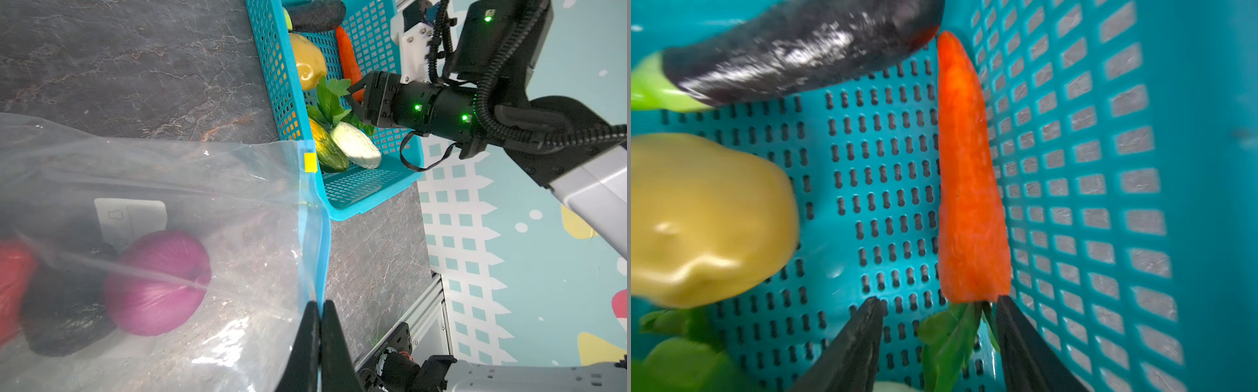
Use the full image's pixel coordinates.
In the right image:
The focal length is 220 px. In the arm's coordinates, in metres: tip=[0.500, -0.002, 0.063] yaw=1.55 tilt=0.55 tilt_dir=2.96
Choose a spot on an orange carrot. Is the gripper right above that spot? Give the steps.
Orange carrot: pixel (969, 189)
Spot straight below the gripper: (929, 278)
Error right in the image ~ 0.018 m
Error up in the image ~ 0.049 m
Image right, in the arm's axes = (cos(yaw), sin(yaw)) = (cos(1.55), sin(1.55)) = (0.021, 1.000)
Image up, in the arm's axes = (-sin(yaw), cos(yaw)) = (-1.000, 0.021)
Move = error right * image right + error up * image up = 0.018 * (0.021, 1.000) + 0.049 * (-1.000, 0.021) = (-0.049, 0.019) m
Target = tip + move = (0.500, -0.002) + (-0.049, 0.019) = (0.451, 0.017) m
Distance to move = sqrt((-0.049)**2 + 0.019**2) = 0.053 m
Lined up (within 0.02 m)? 0.053 >= 0.02, so no
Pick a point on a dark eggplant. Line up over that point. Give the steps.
Dark eggplant: pixel (794, 51)
Spot straight below the gripper: (929, 278)
Error right in the image ~ -0.065 m
Error up in the image ~ 0.110 m
Image right, in the arm's axes = (cos(yaw), sin(yaw)) = (cos(1.55), sin(1.55)) = (0.021, 1.000)
Image up, in the arm's axes = (-sin(yaw), cos(yaw)) = (-1.000, 0.021)
Move = error right * image right + error up * image up = -0.065 * (0.021, 1.000) + 0.110 * (-1.000, 0.021) = (-0.111, -0.063) m
Target = tip + move = (0.500, -0.002) + (-0.111, -0.063) = (0.389, -0.065) m
Distance to move = sqrt((-0.111)**2 + (-0.063)**2) = 0.128 m
Lined up before moving (within 0.02 m)? 0.128 >= 0.02, so no
